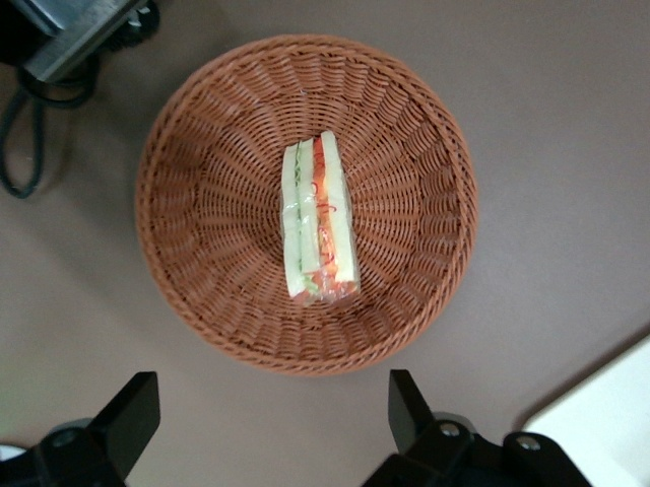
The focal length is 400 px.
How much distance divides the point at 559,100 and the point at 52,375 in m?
0.60

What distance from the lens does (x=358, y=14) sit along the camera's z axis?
35.7 centimetres

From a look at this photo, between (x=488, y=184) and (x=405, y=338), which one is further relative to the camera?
(x=488, y=184)

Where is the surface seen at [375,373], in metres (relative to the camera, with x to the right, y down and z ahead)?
(0.051, 0.135, 0.424)

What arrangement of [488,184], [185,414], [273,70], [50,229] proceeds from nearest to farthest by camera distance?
[273,70] < [488,184] < [50,229] < [185,414]

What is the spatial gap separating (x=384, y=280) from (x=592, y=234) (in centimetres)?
21.2

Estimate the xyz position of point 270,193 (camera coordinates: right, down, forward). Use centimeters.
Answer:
(-5.4, -5.3, 37.4)

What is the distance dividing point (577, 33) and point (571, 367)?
1.076 ft

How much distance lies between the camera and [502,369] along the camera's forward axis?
0.42 meters

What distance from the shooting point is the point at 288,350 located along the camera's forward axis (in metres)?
0.37

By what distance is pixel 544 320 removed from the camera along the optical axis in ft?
1.33

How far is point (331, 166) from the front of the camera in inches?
12.56

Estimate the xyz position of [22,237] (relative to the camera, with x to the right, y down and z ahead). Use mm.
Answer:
(-318, -11, 408)

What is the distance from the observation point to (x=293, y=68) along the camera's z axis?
0.33m

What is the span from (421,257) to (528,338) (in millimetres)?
153

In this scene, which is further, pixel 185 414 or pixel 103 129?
pixel 185 414

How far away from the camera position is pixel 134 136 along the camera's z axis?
0.38 metres

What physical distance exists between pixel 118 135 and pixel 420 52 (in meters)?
0.30

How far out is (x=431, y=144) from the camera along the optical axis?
338mm

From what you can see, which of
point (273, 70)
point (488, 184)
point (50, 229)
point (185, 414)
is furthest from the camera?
point (185, 414)

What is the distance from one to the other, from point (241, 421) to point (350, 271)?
0.27 metres

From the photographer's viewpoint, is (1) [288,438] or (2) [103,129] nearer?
(2) [103,129]

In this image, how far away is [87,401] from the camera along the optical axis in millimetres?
442
